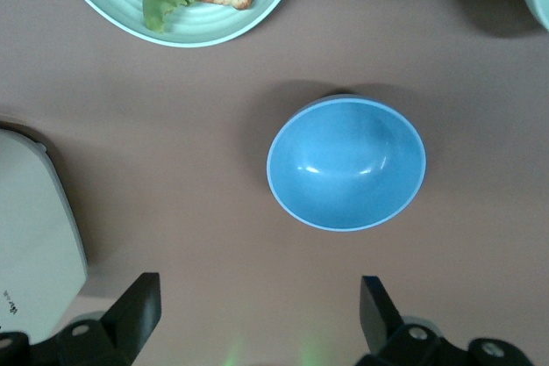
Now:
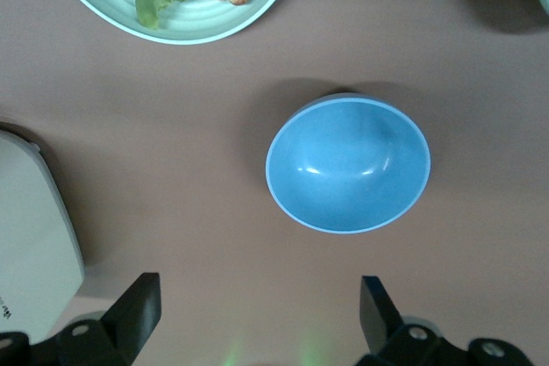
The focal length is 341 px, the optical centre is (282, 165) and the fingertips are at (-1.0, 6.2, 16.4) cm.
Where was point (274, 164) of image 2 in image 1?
[275, 163]
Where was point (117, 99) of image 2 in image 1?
[123, 100]
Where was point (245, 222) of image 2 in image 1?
[246, 221]
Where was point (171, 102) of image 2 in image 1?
[175, 103]
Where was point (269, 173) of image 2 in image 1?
[270, 172]
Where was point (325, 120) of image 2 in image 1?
[325, 121]
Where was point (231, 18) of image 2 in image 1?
[233, 22]
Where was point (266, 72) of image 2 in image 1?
[267, 74]
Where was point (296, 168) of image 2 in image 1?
[296, 168]
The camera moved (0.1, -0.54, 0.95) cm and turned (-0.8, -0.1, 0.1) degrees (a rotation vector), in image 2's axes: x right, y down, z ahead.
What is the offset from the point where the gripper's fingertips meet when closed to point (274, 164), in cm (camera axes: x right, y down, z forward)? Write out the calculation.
In image 1: (275, 163)
Lens distortion: small
Corrected for the turn = (275, 163) rotated by (0.8, 0.1, -0.1) degrees = (276, 158)
Disparity in y = 158 - 164 = -6 px, too small to triangulate
Depth by eye ≈ 29.5 cm
Right of the camera = (x - centre x) * depth / focal length = (274 - 282) * 29.5 / 341 = -0.7 cm
Down from the camera = (y - centre y) * depth / focal length = (164 - 165) * 29.5 / 341 = -0.1 cm
Offset = (right, down, depth) - fingertips = (-0.7, -0.1, 29.5) - (-1.0, 6.2, 16.4) = (0.3, -6.3, 13.1) cm
Between the fingers? no
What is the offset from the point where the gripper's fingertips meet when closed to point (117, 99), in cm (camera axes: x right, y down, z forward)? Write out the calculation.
In image 1: (123, 100)
Lens distortion: small
Corrected for the turn = (123, 100) rotated by (0.8, 0.1, -0.1) degrees = (123, 95)
Disparity in x = 123 - 117 = 6 px, too small to triangulate
Depth by eye ≈ 32.5 cm
Right of the camera = (x - centre x) * depth / focal length = (117 - 282) * 32.5 / 341 = -15.7 cm
Down from the camera = (y - centre y) * depth / focal length = (99 - 165) * 32.5 / 341 = -6.3 cm
Offset = (right, down, depth) - fingertips = (-15.7, -6.3, 32.5) - (-1.0, 6.2, 16.4) = (-14.7, -12.5, 16.1) cm
Between the fingers? no
